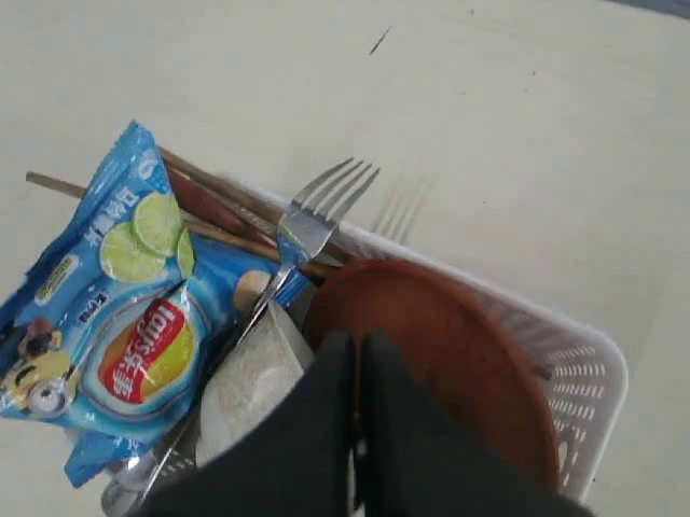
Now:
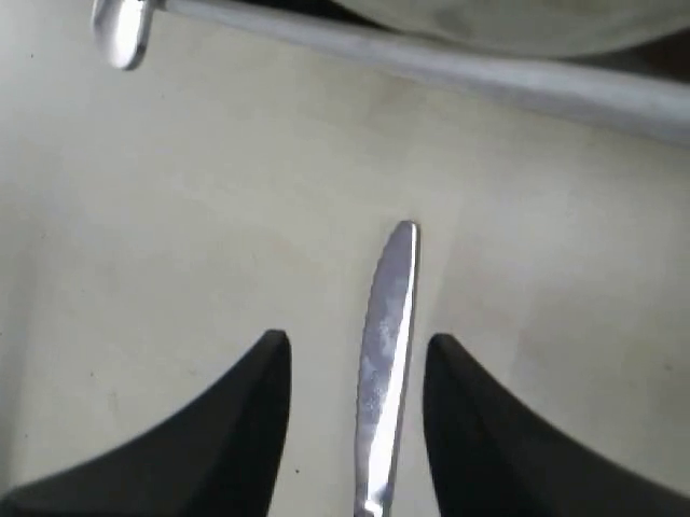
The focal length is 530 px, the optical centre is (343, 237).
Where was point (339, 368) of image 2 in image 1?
out of view
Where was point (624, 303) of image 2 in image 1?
out of view
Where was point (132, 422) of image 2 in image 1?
out of view
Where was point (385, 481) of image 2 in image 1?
out of view
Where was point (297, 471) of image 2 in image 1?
out of view
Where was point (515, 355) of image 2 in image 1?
out of view
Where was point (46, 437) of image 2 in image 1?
out of view
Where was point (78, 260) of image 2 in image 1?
out of view
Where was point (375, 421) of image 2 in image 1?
out of view
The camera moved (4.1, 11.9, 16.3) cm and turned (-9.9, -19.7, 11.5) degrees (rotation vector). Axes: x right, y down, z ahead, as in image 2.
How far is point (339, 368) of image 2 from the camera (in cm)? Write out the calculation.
Match in image 1: out of view, so can't triangulate
Depth by eye ≈ 19.1 cm
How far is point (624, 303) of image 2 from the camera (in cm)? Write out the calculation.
Match in image 1: out of view, so can't triangulate
Depth by eye ≈ 14.1 cm
